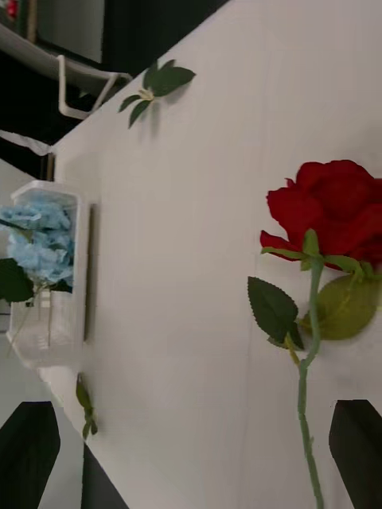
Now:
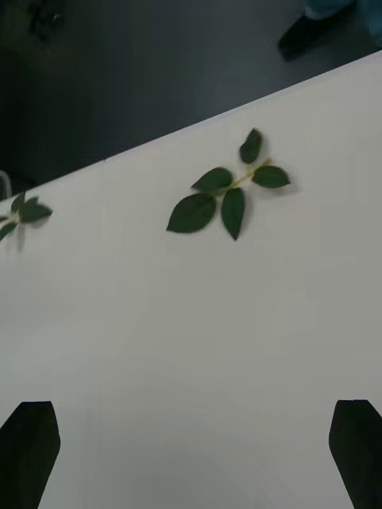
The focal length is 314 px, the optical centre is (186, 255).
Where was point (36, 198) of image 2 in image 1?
[172, 61]
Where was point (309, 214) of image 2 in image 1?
out of view
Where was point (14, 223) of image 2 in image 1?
[148, 101]
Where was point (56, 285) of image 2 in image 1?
[203, 172]
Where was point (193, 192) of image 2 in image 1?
out of view
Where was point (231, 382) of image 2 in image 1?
out of view
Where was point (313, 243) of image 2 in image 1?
out of view
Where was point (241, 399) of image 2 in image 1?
out of view
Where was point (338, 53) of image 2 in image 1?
out of view
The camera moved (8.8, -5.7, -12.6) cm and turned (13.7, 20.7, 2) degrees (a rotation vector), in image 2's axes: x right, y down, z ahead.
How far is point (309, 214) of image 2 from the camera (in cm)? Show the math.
Match in image 1: out of view, so can't triangulate
Depth: about 31.2 cm
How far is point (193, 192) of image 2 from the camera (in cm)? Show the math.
Match in image 1: out of view, so can't triangulate
Depth: about 39.3 cm
